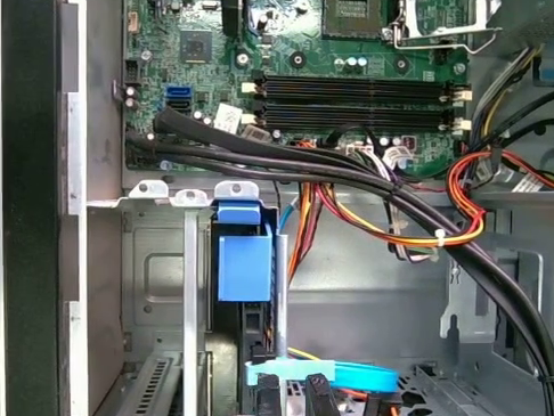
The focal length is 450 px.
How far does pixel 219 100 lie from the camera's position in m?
0.317

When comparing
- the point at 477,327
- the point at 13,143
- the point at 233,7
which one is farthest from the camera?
the point at 477,327

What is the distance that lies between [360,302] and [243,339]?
0.182 metres

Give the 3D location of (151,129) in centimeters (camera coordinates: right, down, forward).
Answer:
(-8.8, -5.5, 31.2)

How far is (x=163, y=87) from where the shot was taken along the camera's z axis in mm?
313

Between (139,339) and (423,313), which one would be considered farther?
(423,313)

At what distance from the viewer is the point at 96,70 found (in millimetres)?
254

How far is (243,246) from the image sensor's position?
0.590ft

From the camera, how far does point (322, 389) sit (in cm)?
14.0

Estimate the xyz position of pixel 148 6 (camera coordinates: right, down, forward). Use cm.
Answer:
(-8.9, -14.0, 31.1)

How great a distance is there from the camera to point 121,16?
302 millimetres

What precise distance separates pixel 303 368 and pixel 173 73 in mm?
225

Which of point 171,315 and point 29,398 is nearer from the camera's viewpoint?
point 29,398

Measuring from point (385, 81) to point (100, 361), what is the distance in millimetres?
261

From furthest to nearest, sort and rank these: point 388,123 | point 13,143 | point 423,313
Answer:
point 423,313 > point 388,123 > point 13,143

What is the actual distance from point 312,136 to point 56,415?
0.757 feet

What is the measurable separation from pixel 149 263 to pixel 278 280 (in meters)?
0.166

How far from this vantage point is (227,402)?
184 millimetres

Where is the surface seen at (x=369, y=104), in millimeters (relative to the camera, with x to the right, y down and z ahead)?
(66, -74, 326)

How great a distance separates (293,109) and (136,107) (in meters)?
0.108

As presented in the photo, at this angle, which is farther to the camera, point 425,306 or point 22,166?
point 425,306

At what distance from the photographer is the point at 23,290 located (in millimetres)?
155

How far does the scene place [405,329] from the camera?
1.155 ft
